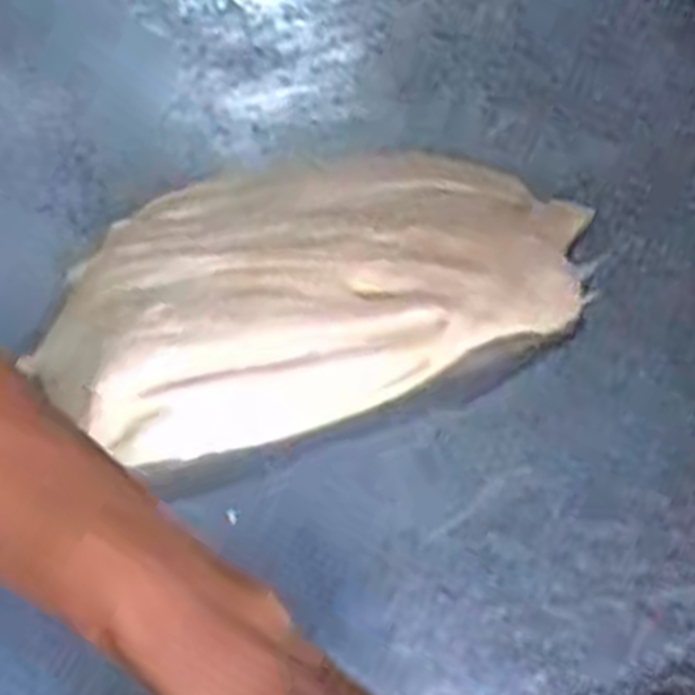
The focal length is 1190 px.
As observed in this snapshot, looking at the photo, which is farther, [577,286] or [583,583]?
[577,286]

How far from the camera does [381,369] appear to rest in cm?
57.2

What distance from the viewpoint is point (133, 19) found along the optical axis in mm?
735

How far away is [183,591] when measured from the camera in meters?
0.39

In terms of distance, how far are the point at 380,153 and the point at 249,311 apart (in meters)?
0.14

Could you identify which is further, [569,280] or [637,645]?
[569,280]

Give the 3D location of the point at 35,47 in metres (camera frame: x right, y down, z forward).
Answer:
(-0.190, -0.182, 0.734)

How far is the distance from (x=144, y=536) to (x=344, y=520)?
0.510ft

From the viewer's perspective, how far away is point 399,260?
58.6 cm

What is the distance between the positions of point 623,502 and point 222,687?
0.803 ft

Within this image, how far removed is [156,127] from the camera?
0.68 meters

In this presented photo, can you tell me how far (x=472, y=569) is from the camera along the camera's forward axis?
20.69 inches

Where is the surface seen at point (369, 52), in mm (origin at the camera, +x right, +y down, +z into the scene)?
(13, -173, 711)

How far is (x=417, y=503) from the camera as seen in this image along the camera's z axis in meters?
0.54

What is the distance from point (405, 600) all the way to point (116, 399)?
0.16 m

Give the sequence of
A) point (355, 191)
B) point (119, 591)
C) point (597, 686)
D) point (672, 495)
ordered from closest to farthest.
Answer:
point (119, 591), point (597, 686), point (672, 495), point (355, 191)

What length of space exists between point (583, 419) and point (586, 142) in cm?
18.6

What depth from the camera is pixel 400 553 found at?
528 mm

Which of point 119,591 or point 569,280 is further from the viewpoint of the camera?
point 569,280

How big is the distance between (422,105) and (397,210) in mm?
113

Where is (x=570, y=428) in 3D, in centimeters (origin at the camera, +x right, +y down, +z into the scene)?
(10.6, 3.9, 56.9)

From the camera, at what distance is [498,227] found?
608mm

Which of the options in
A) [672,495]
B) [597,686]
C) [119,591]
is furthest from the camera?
[672,495]
